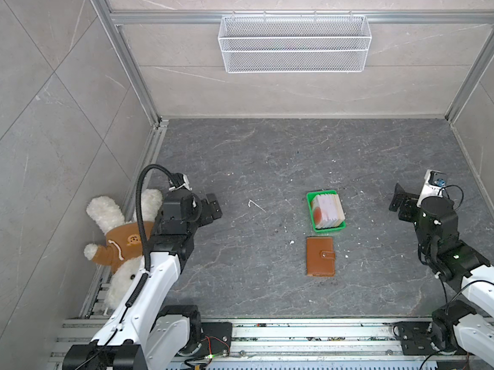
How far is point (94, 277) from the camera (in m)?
0.89
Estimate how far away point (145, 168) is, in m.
0.64
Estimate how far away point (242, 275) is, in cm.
84.8
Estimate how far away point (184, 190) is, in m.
0.68
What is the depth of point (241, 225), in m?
0.94
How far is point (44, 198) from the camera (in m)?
0.72
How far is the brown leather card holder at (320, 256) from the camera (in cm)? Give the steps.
Edges: (320, 236), (320, 276)
Actual span ≈ 11.0 cm
Apparent span = 276 - 236 = 40 px
Focal length ≈ 310 px
Distance = focal length * actual span / apparent span = 310 * 11.0 / 40 = 85.2 cm
